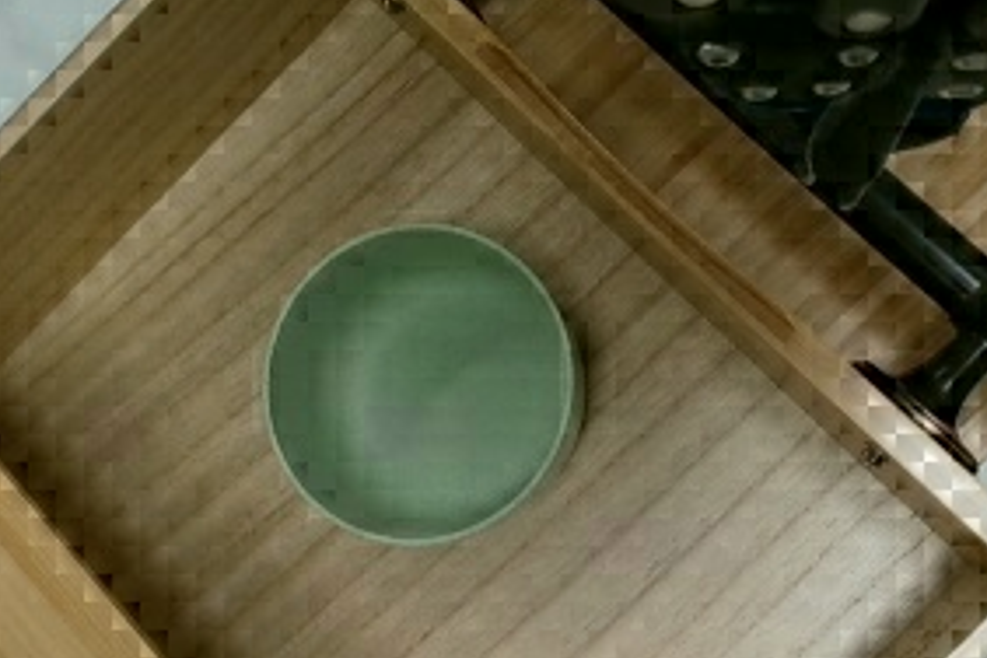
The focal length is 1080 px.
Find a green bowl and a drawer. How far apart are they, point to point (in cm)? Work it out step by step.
Green bowl: at (421, 379), depth ≈ 41.7 cm
Drawer: at (701, 656), depth ≈ 39.8 cm
Difference across the image ≈ 14.7 cm
Depth difference = 41.7 − 39.8 = 1.9 cm
Total distance = √(difference across the image² + depth difference²) = √(14.7² + 1.9²) = 14.8 cm
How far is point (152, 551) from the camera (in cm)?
43.0
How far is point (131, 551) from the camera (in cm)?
43.1
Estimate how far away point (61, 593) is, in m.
0.35
